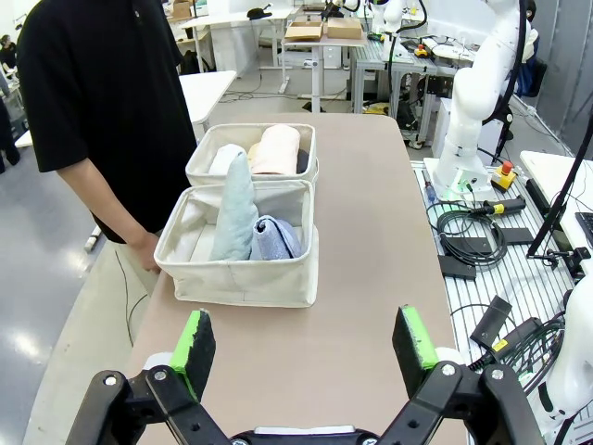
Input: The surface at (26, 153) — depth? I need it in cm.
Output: It's roughly 305.2 centimeters from the lens.
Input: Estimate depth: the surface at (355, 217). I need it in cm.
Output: Maybe 78.2 centimeters.
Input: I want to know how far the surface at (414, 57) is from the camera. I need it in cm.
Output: Depth: 202.1 centimeters.
